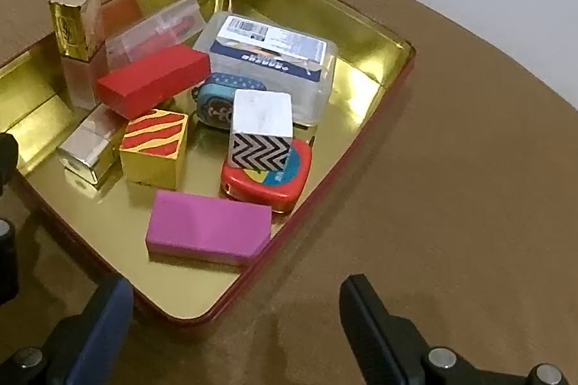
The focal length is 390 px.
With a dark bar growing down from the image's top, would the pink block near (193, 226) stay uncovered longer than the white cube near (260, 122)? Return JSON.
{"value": "yes"}
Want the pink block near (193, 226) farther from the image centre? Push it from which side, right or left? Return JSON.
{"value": "right"}
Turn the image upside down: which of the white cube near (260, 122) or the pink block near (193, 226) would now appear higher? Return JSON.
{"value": "the pink block"}
